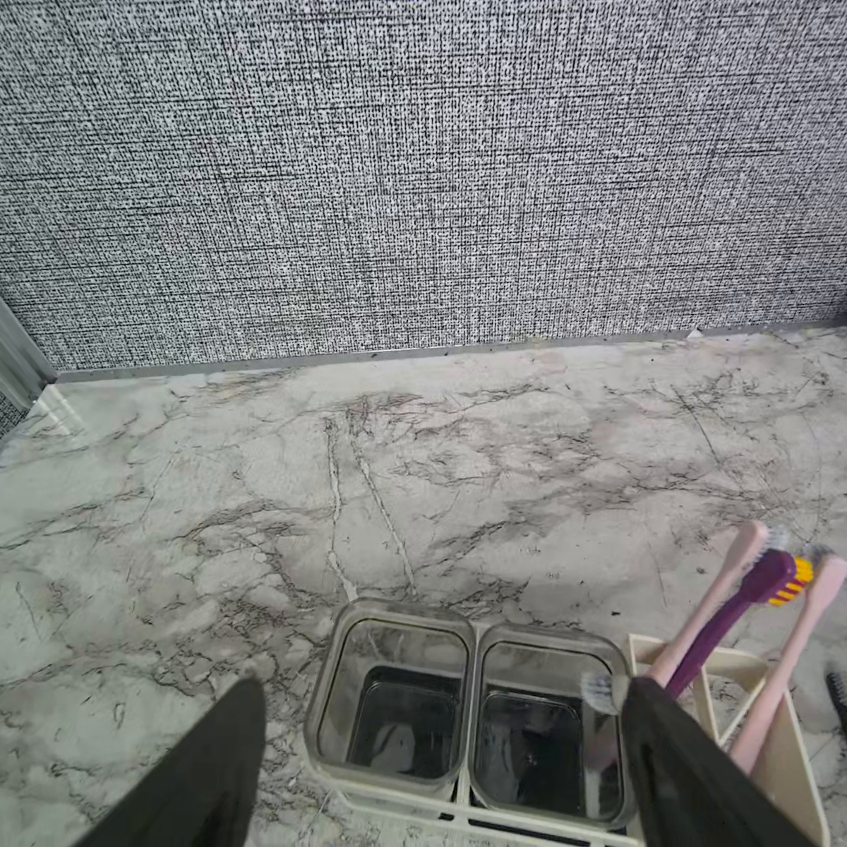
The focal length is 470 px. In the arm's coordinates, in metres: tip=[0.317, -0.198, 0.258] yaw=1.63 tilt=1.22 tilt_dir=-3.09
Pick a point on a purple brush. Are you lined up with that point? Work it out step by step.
Purple brush: pixel (769, 574)
Where the gripper would land, going straight down: (431, 833)
Gap right in the picture ≈ 0.133 m
Gap up in the picture ≈ 0.059 m
Picture right, in the arm's axes = (cos(yaw), sin(yaw)) = (cos(1.63), sin(1.63)) = (-0.059, 0.998)
Picture up, in the arm's axes = (-sin(yaw), cos(yaw)) = (-0.998, -0.059)
Move = gap right × picture right + gap up × picture up = 0.133 × (-0.059, 0.998) + 0.059 × (-0.998, -0.059) = (-0.067, 0.129) m
Goal = tip + move = (0.317, -0.198) + (-0.067, 0.129) = (0.250, -0.069) m
Distance to move = √((-0.067)² + 0.129²) = 0.145 m
Lined up (within 0.02 m)? 0.145 ≥ 0.02, so no
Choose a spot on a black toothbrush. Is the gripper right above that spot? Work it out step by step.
Black toothbrush: pixel (840, 686)
Where the gripper would land, going straight down: (431, 833)
Gap right in the picture ≈ 0.276 m
Gap up in the picture ≈ 0.071 m
Picture right, in the arm's axes = (cos(yaw), sin(yaw)) = (cos(1.63), sin(1.63)) = (-0.059, 0.998)
Picture up, in the arm's axes = (-sin(yaw), cos(yaw)) = (-0.998, -0.059)
Move = gap right × picture right + gap up × picture up = 0.276 × (-0.059, 0.998) + 0.071 × (-0.998, -0.059) = (-0.087, 0.271) m
Goal = tip + move = (0.317, -0.198) + (-0.087, 0.271) = (0.230, 0.073) m
Distance to move = √((-0.087)² + 0.271²) = 0.285 m
Lined up (within 0.02 m)? 0.285 ≥ 0.02, so no
